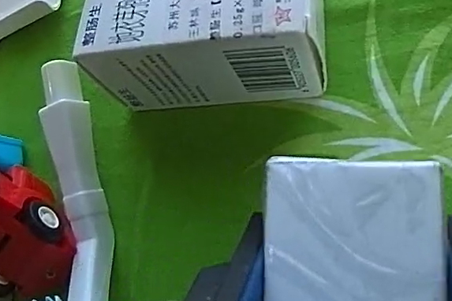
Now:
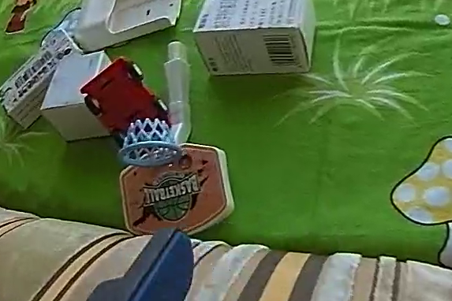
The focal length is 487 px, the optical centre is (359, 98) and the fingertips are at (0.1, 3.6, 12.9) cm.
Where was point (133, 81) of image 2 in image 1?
out of view
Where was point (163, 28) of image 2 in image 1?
[42, 17]
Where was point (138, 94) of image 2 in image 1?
out of view
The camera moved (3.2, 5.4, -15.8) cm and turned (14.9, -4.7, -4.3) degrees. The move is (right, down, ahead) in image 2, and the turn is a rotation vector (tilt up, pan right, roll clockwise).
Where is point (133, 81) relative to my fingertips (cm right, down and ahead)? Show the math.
Match in image 1: out of view, so can't triangulate
Estimated depth ≈ 25.7 cm
Right of the camera ≈ -12.9 cm
Down from the camera ≈ -1.0 cm
From the fingertips = (right, down, depth) − fingertips = (-12.9, -1.0, 25.7) − (0.1, 3.6, 12.9) = (-13.0, -4.6, 12.8) cm
Between the fingers? no
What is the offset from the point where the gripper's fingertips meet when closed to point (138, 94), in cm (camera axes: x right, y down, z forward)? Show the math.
Match in image 1: out of view, so can't triangulate
Estimated depth ≈ 25.9 cm
Right of the camera ≈ -12.7 cm
Down from the camera ≈ -0.2 cm
From the fingertips = (right, down, depth) − fingertips = (-12.7, -0.2, 25.9) − (0.1, 3.6, 12.9) = (-12.8, -3.8, 13.0) cm
Between the fingers? no
